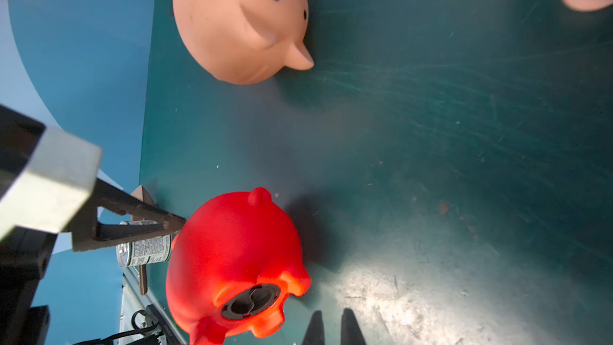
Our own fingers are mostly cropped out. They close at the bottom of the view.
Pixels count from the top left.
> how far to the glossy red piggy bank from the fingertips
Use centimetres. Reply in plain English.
Distance from the fingertips to the glossy red piggy bank: 9.1 cm.
